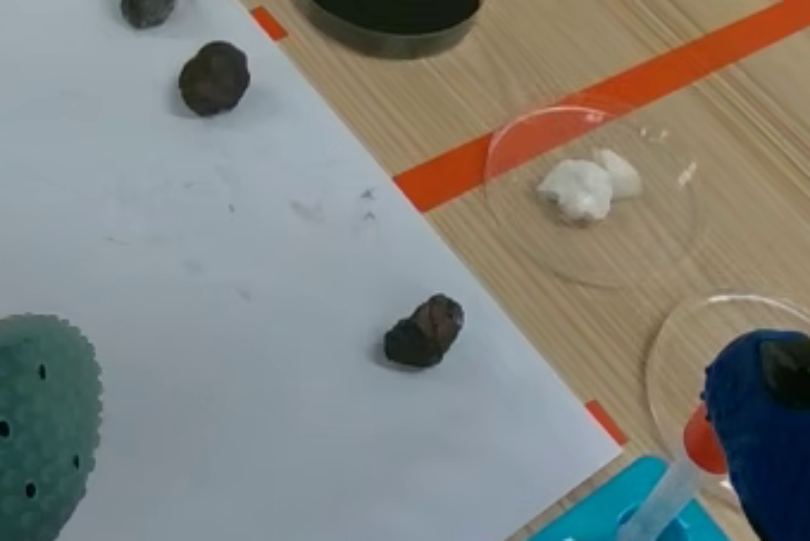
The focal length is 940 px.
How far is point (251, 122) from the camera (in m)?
0.362
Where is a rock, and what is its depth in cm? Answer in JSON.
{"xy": [217, 79], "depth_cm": 34.8}
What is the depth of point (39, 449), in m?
0.108
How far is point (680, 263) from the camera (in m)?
0.375
